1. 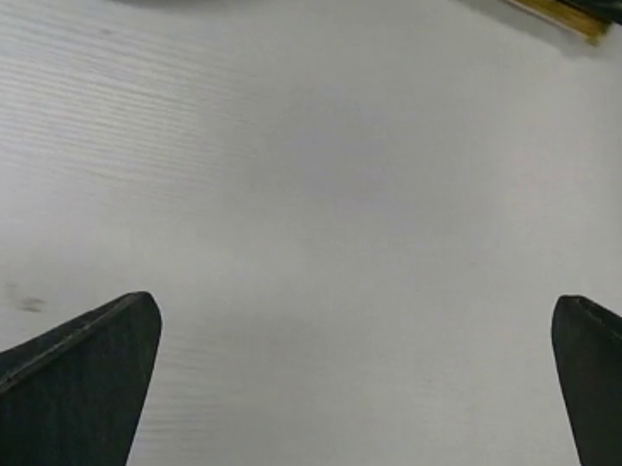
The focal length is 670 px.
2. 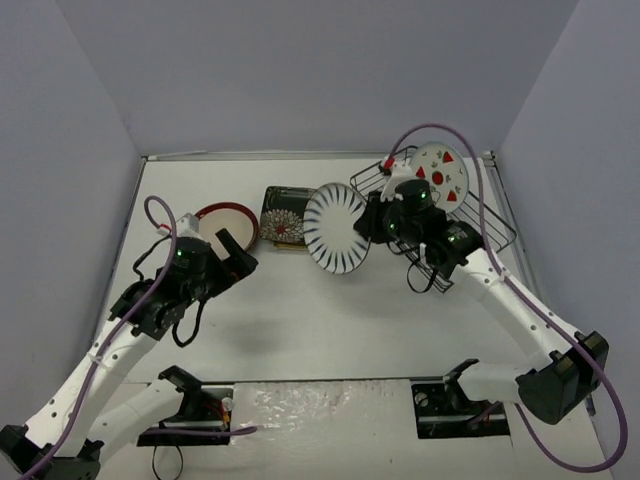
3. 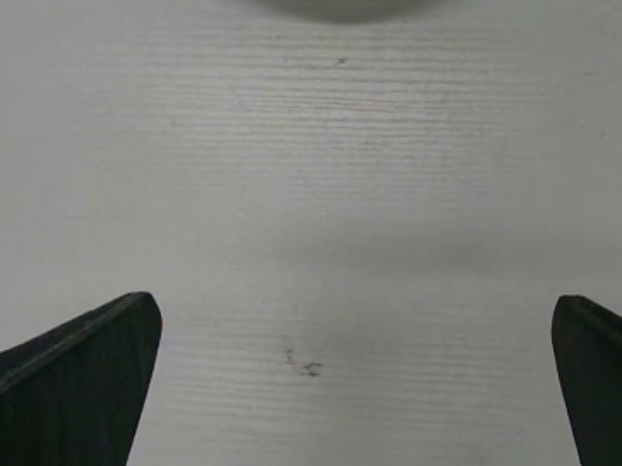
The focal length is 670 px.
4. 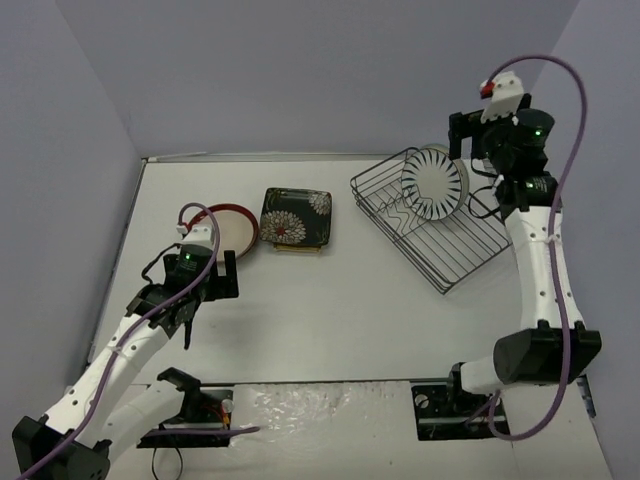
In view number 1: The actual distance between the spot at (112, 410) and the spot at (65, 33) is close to 0.24m.
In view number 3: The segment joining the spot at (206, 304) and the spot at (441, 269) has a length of 0.10m.
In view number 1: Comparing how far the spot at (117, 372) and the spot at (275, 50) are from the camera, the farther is the spot at (275, 50).
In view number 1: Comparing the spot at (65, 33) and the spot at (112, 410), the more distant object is the spot at (65, 33).
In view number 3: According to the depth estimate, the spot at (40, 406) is 0.10m from the camera.
